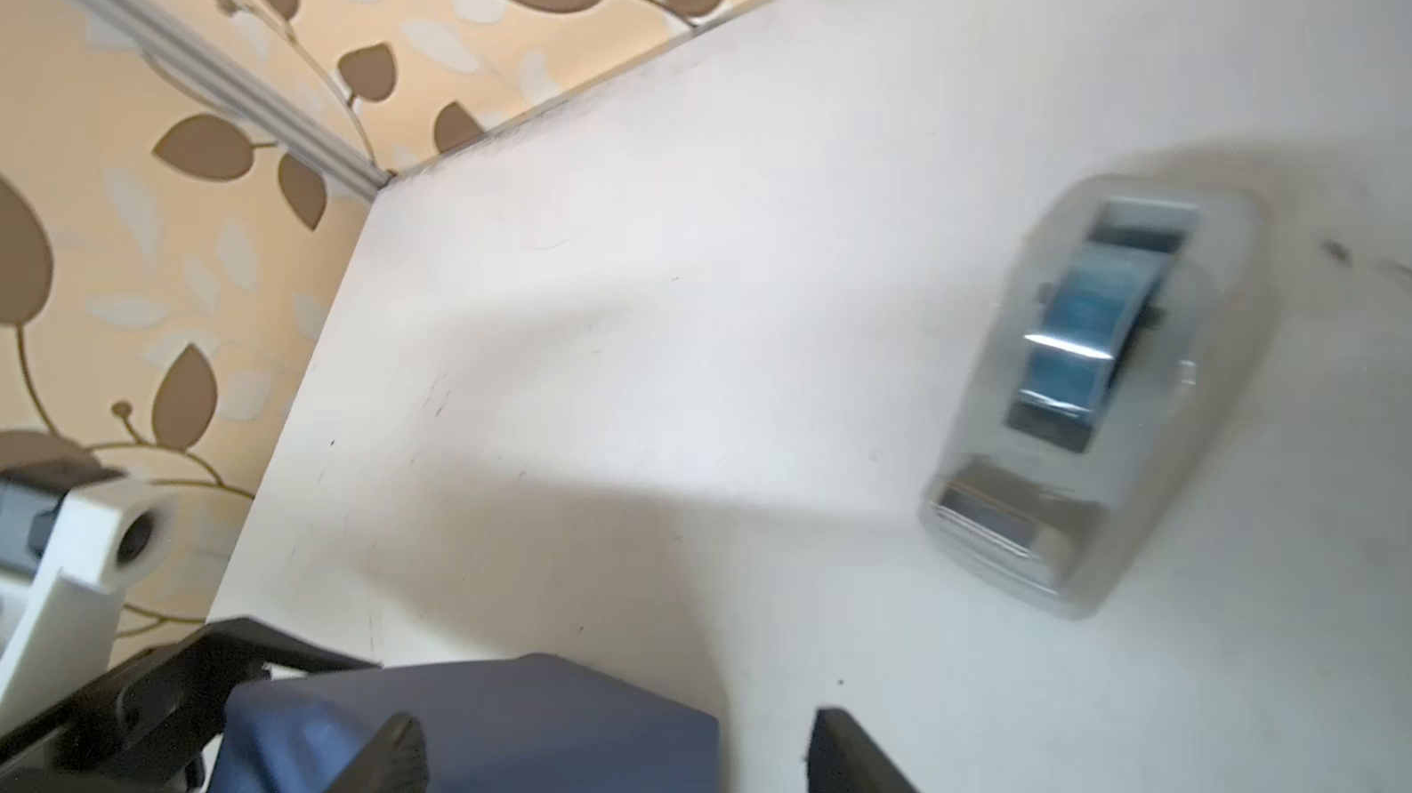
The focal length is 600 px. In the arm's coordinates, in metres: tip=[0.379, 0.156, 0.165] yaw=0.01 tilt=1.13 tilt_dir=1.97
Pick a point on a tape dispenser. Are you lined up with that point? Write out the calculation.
Tape dispenser: at (1075, 411)
Going straight down, the gripper lands at: (902, 754)
Error right in the image ≈ 0.078 m
Error up in the image ≈ 0.077 m
Image right, in the arm's axes = (cos(yaw), sin(yaw)) = (cos(0.01), sin(0.01)) = (1.000, 0.010)
Image up, in the arm's axes = (-sin(yaw), cos(yaw)) = (-0.010, 1.000)
Move = error right × image right + error up × image up = 0.078 × (1.000, 0.010) + 0.077 × (-0.010, 1.000) = (0.077, 0.078) m
Target = tip + move = (0.379, 0.156) + (0.077, 0.078) = (0.456, 0.234) m
Length of the move = √(0.077² + 0.078²) = 0.110 m
Lined up (within 0.02 m)? 0.110 ≥ 0.02, so no
